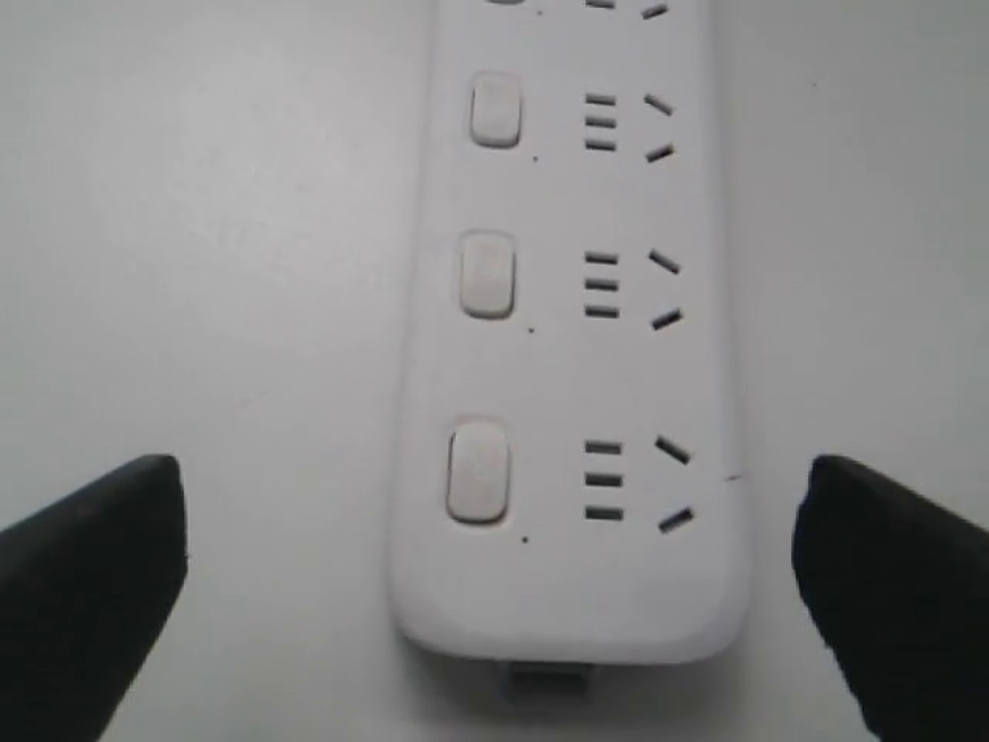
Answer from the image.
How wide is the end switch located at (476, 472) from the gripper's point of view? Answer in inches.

About 0.5 in.

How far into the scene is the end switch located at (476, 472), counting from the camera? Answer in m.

About 0.146 m.

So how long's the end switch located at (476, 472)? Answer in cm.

About 1.9 cm.

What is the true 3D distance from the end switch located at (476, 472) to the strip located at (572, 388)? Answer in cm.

About 2.6 cm.

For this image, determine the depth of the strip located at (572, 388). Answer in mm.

About 155 mm.

